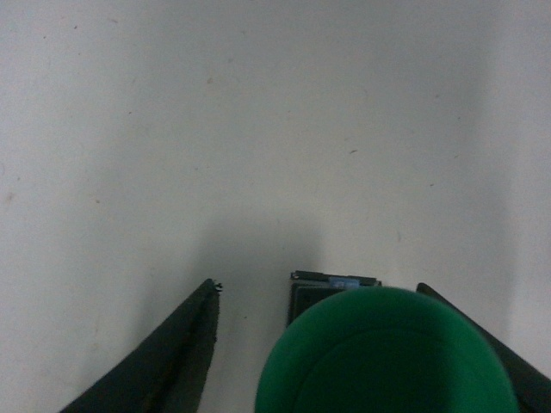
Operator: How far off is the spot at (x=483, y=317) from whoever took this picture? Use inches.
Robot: Estimated at 4.7 inches.
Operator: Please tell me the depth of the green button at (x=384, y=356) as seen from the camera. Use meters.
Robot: About 0.062 meters from the camera.
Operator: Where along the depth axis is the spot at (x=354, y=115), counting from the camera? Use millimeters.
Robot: I'd say 138 millimeters.
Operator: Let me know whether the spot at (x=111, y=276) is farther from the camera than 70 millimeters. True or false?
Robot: true
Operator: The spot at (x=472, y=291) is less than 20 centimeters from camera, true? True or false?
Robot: true
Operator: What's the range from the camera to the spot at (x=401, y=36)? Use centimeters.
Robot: About 14.7 centimeters.
